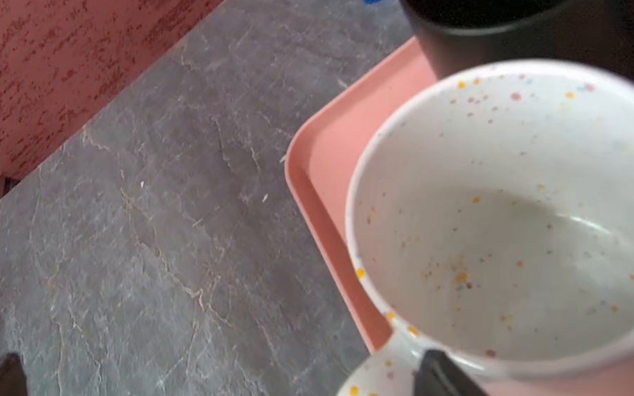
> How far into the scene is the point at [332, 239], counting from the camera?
approx. 27.7 cm
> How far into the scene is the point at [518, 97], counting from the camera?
approx. 17.1 cm
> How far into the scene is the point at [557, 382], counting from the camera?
approx. 13.4 cm
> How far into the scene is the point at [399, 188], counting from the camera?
approx. 18.5 cm
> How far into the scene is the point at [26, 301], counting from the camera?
approx. 39.7 cm
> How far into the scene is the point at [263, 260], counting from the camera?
approx. 30.1 cm
